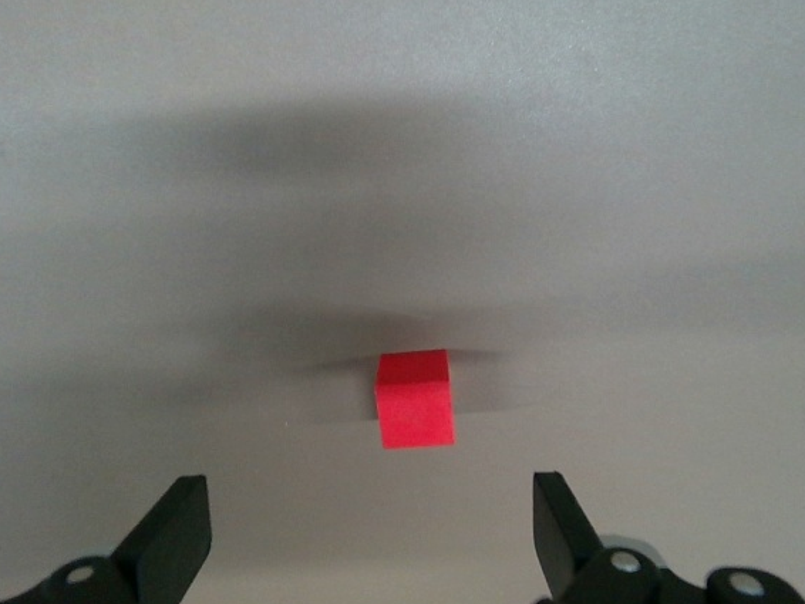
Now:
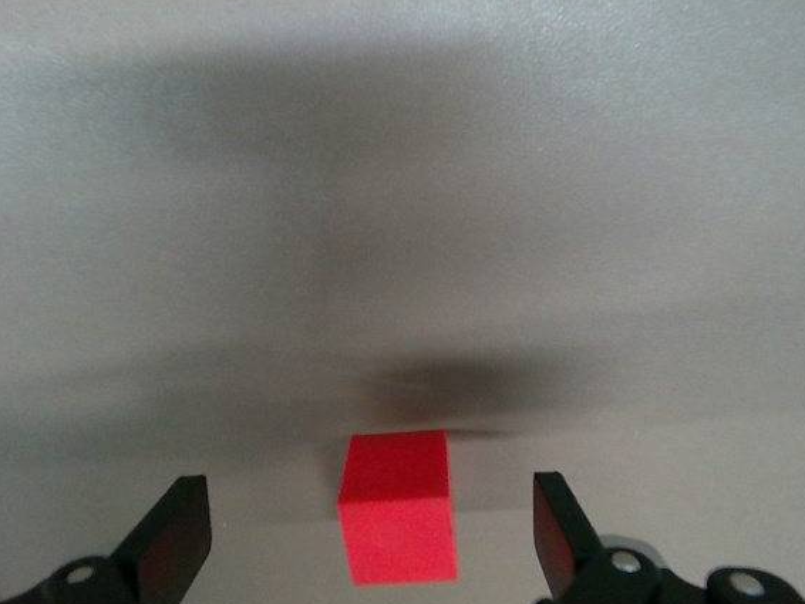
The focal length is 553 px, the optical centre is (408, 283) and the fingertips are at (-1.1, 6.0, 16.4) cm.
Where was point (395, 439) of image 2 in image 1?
[409, 355]
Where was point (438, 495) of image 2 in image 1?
[443, 380]
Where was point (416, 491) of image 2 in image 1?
[424, 379]
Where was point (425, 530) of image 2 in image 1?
[433, 405]
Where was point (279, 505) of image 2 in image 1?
[323, 407]
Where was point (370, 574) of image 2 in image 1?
[393, 440]
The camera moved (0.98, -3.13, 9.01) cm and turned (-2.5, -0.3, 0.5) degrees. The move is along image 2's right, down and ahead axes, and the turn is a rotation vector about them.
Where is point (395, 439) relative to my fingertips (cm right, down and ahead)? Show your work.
Match in image 1: (409, 355)
Lens distortion: small
Corrected for the turn = (409, 355) rotated by (2.5, 0.3, -0.5) degrees = (412, 331)
Shift in y = 331 − 439 = -108 px
Pixels from centre = 331 − 283 = 48 px
Depth = (focal length × move down − pixels from centre × move ahead) / shift = (553 × (-3.13) − 48 × 9.01) / (-108) = (-1730.89 − 432.48) / (-108) = -2163.37 / (-108) = 20.0 cm
Right of the camera = (x − centre x) × depth / focal length = (395 − 408) × 20.0 / 553 = -0.5 cm
Down from the camera = (y − centre y) × depth / focal length = (439 − 283) × 20.0 / 553 = 5.6 cm
Offset = (right, down, depth) − fingertips = (-0.5, 5.6, 20.0) − (-1.1, 6.0, 16.4) = (0.6, -0.4, 3.6) cm
Would the fingertips close on that exact spot? no
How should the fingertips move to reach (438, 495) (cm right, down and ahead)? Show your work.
Match in image 1: (443, 380)
Lens distortion: small
Corrected for the turn = (443, 380) rotated by (2.5, 0.3, -0.5) degrees = (446, 355)
Shift in y = 355 − 495 = -140 px
Pixels from centre = 355 − 283 = 72 px
Depth = (focal length × move down − pixels from centre × move ahead) / shift = (553 × (-3.13) − 72 × 9.01) / (-140) = (-1730.89 − 648.72) / (-140) = -2379.61 / (-140) = 17.0 cm
Right of the camera = (x − centre x) × depth / focal length = (438 − 408) × 17.0 / 553 = 0.9 cm
Down from the camera = (y − centre y) × depth / focal length = (495 − 283) × 17.0 / 553 = 6.5 cm
Offset = (right, down, depth) − fingertips = (0.9, 6.5, 17.0) − (-1.1, 6.0, 16.4) = (2.0, 0.5, 0.6) cm
Would the fingertips close on that exact spot? maybe
